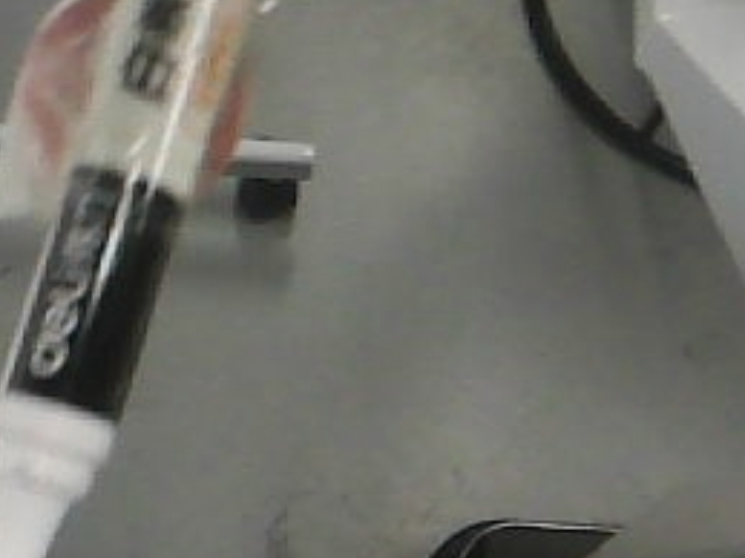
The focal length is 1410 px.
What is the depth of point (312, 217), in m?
1.246
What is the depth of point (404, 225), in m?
1.245
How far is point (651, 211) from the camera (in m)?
1.254
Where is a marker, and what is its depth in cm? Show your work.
Position in the image: (182, 7)
Endpoints: (43, 253), (155, 290)
Apparent size = √((155 − 43)² + (290 − 253)²) = 118 px
Actual size ≈ 1.4 cm
Depth = focal length × actual size / apparent size = 1410 × 1.4 / 118 = 16.7 cm
